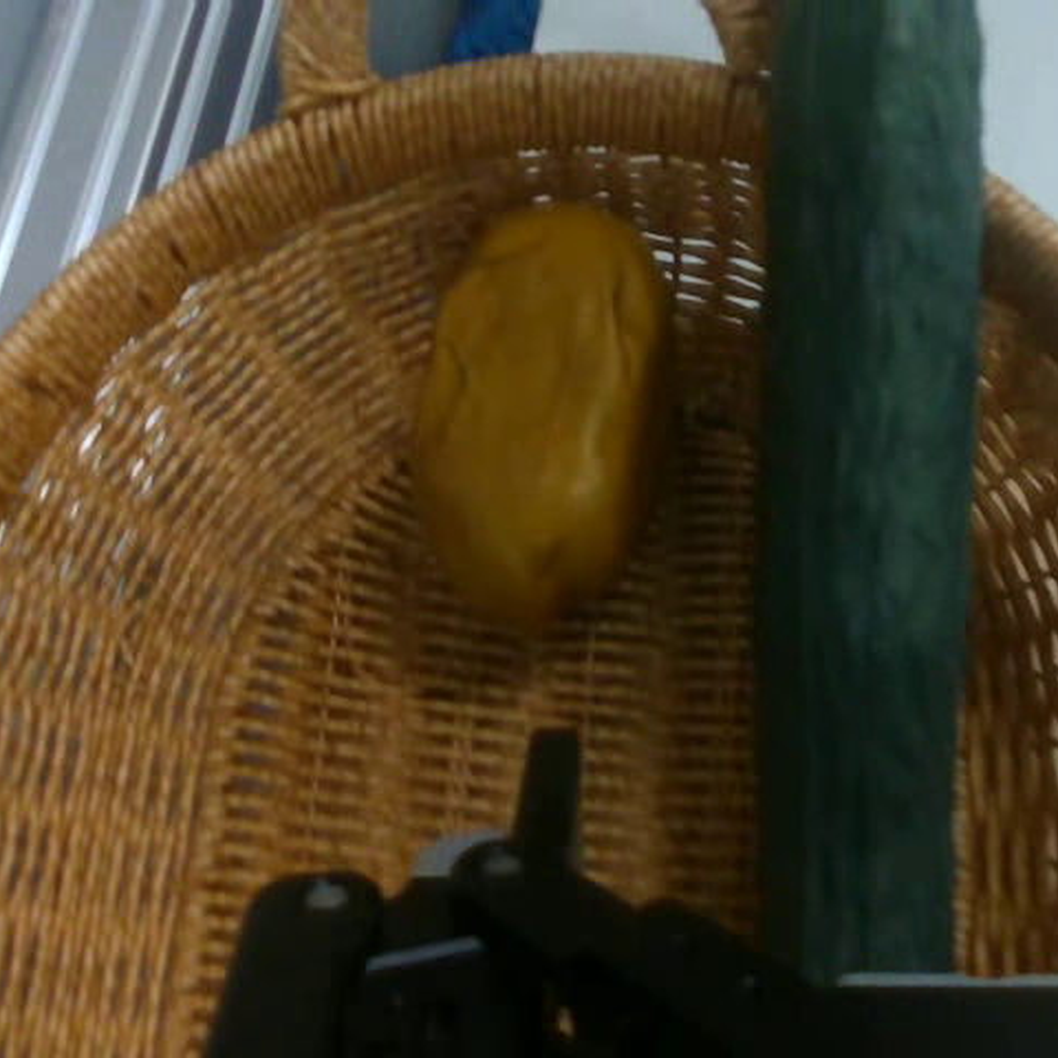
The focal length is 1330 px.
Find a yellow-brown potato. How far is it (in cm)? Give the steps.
Location: (543, 408)
Endpoints: (499, 619), (587, 207)
Size in pixels = √((587 − 499)² + (619 − 207)²) = 421 px
Real size ≈ 9.0 cm
Distance = focal length × real size / size in pixels = 1330 × 9.0 / 421 = 28.4 cm
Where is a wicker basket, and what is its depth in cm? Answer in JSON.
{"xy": [219, 682], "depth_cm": 32.0}
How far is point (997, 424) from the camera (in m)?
0.28
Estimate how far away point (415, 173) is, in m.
0.29
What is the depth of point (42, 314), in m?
0.28
